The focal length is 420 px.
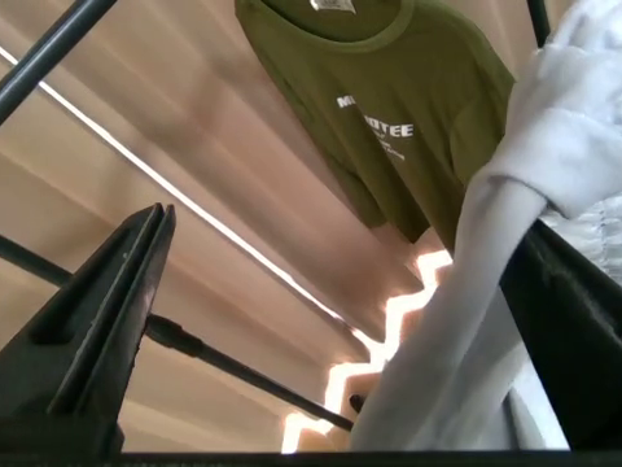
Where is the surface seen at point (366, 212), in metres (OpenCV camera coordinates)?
(0.130, -0.051, 1.015)

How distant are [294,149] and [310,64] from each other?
236 millimetres

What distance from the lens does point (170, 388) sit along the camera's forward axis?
3.049ft

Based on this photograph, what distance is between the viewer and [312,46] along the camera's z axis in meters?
0.595

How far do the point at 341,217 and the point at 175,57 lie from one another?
0.502 metres

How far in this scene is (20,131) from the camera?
0.577 m

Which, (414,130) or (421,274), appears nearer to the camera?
(414,130)

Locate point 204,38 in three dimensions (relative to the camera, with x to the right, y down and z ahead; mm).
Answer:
(-174, -317, 675)

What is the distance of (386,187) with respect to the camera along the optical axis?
80.4 centimetres

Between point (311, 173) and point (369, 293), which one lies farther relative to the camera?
point (369, 293)

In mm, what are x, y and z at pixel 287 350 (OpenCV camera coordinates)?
(-64, 307, 1100)

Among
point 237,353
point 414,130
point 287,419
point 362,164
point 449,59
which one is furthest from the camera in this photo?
point 287,419

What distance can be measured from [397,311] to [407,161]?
70.1cm

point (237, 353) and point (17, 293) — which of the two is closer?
point (17, 293)

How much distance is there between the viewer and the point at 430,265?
51.09 inches

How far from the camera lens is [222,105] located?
0.741 m

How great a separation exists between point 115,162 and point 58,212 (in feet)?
0.390

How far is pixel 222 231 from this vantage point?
82.7cm

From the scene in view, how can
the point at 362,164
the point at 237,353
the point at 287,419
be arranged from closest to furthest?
the point at 362,164
the point at 237,353
the point at 287,419

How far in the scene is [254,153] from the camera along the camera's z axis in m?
0.814

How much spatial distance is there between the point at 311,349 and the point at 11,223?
775 millimetres

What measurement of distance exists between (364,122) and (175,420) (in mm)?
790

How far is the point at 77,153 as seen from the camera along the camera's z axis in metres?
0.630
